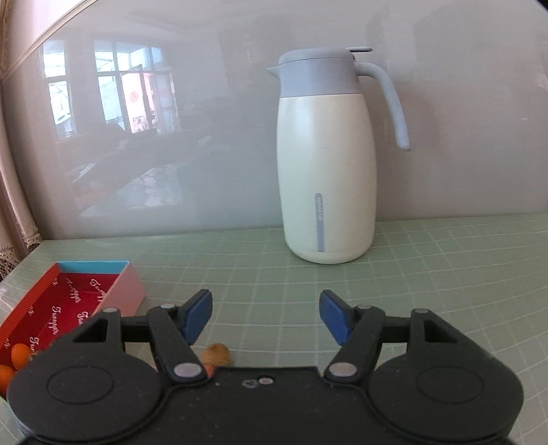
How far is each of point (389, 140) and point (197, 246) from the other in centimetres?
35.5

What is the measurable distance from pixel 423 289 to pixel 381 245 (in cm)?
10.3

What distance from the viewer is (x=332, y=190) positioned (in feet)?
0.953

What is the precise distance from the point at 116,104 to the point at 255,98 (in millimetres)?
274

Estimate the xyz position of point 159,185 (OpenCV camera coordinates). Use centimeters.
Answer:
(-21.9, -7.2, 47.0)

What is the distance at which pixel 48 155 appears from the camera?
1.543ft

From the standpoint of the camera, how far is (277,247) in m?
0.393

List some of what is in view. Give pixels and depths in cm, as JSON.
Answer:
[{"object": "cream thermos jug", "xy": [327, 169], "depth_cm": 28.4}, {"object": "tan fruit", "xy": [216, 353], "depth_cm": 20.8}]

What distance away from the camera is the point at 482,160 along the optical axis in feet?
1.171

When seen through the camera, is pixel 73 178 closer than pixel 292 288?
No

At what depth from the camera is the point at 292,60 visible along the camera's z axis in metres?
0.253

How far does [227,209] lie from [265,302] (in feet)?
0.741

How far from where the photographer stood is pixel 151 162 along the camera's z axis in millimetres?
450

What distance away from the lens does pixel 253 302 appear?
0.297m

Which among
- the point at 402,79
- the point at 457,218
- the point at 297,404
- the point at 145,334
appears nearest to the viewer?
the point at 297,404

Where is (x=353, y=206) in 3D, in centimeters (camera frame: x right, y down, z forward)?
(9.3, -1.9, 30.1)

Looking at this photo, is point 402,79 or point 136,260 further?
point 136,260

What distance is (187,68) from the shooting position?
0.366 metres
